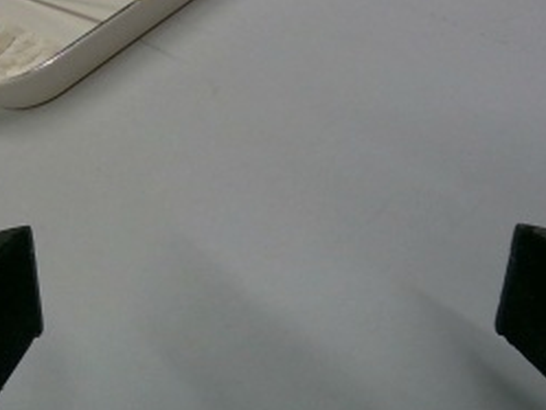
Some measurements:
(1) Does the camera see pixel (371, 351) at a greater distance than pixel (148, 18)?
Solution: no
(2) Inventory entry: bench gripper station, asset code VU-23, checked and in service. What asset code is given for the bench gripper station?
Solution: VU-23
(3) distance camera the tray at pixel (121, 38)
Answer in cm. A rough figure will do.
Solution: 19
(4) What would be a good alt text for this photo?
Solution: A gripper's two dark fingers over a pale, mostly bare surface, with the corner of a white tray at the top left.
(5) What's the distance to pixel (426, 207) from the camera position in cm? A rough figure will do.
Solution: 14
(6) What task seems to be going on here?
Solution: It isn't clear, as the gripper is open over a bare surface and isn't holding anything.
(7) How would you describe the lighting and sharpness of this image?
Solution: The lighting is dim and soft with faint shadows, and the picture looks a little blurry and grainy.
